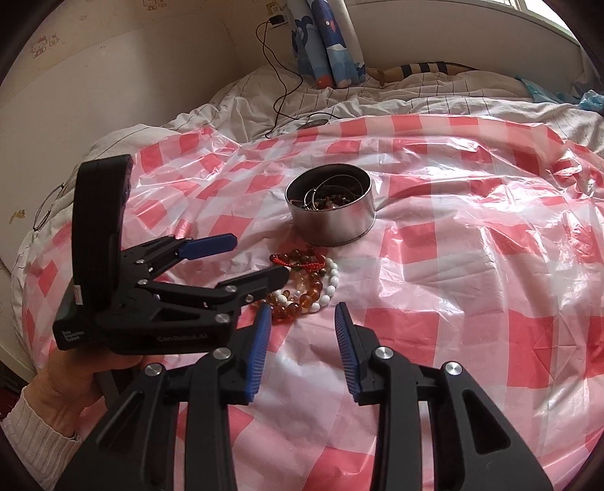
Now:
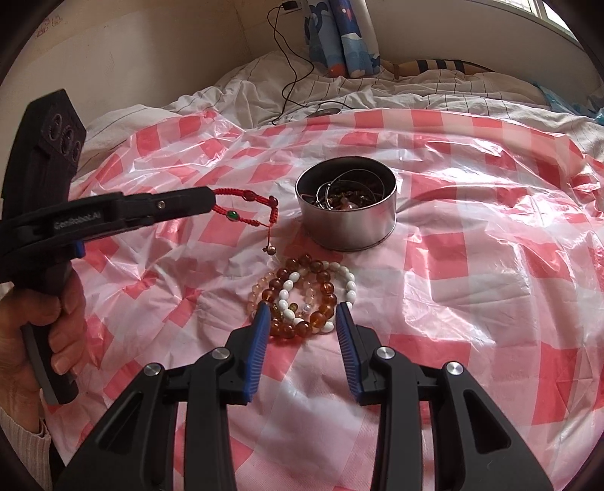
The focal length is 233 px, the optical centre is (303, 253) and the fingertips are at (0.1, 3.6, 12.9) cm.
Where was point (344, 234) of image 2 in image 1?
[328, 232]
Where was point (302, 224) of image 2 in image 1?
[294, 226]
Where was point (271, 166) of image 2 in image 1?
[265, 177]
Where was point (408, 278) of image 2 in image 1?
[383, 263]
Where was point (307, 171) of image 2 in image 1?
[295, 179]
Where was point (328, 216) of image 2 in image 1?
[314, 216]
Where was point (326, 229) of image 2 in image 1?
[313, 228]
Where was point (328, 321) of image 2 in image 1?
[314, 302]
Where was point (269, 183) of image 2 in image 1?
[264, 192]
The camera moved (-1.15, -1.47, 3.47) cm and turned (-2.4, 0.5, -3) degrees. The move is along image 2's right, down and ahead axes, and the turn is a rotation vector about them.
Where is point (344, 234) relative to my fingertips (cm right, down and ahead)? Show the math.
Same point in image 1: (328, 232)
Lens distortion: small
Corrected for the turn = (328, 232) rotated by (2.4, -0.5, 3) degrees = (327, 223)
Parallax in x = 327 - 344 = -17 px
Pixels from centre = 327 - 303 = 24 px
Depth = (focal length × move right - pixels from centre × move ahead) / parallax = (233 × (-1.15) - 24 × 3.47) / (-17) = (-267.95 - 83.28) / (-17) = -351.23 / (-17) = 20.7 cm
Right of the camera = (x - centre x) × depth / focal length = (344 - 303) × 20.7 / 233 = 3.6 cm
Down from the camera = (y - centre y) × depth / focal length = (234 - 253) × 20.7 / 233 = -1.7 cm
From the fingertips = (right, down, depth) - fingertips = (3.6, -1.7, 20.7) - (0.1, 3.6, 12.9) = (3.5, -5.3, 7.8) cm
Would the fingertips close on that exact spot? no
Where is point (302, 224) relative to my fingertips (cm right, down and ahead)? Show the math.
Same point in image 1: (294, 226)
Lens distortion: too large to triangulate
Depth by eye ≈ 24.5 cm
Right of the camera = (x - centre x) × depth / focal length = (302 - 303) × 24.5 / 233 = -0.1 cm
Down from the camera = (y - centre y) × depth / focal length = (224 - 253) × 24.5 / 233 = -3.0 cm
From the fingertips = (right, down, depth) - fingertips = (-0.1, -3.0, 24.5) - (0.1, 3.6, 12.9) = (-0.2, -6.6, 11.6) cm
Would the fingertips close on that exact spot? no
